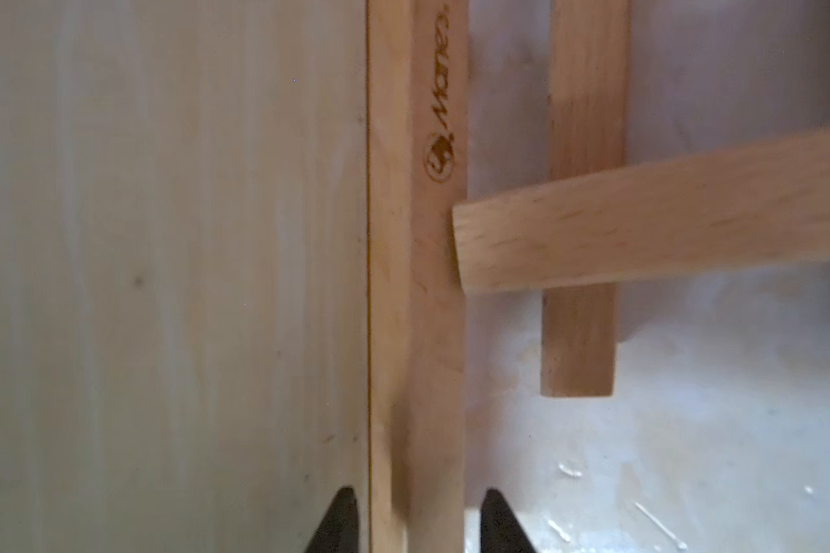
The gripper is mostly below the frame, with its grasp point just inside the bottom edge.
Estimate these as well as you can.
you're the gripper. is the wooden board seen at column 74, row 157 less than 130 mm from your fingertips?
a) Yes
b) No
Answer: a)
